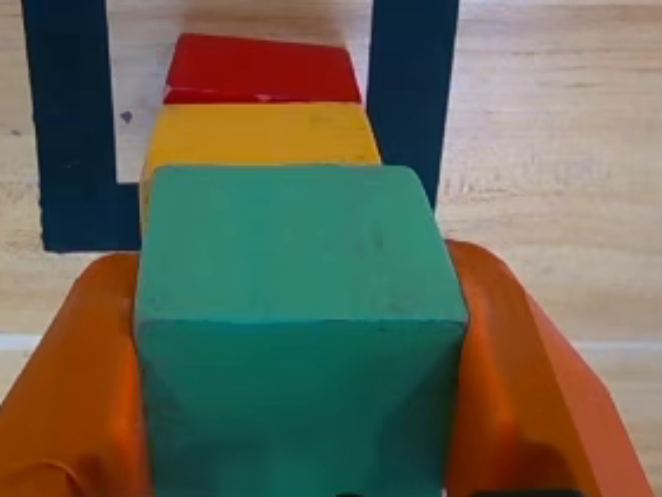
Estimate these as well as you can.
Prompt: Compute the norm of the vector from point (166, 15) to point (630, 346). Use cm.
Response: 15.5 centimeters

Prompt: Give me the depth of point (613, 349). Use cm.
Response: 26.8 centimeters

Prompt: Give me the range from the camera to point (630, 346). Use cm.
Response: 26.8 centimeters

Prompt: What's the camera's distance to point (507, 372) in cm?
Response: 11.0 centimeters

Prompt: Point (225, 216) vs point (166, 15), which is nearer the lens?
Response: point (225, 216)

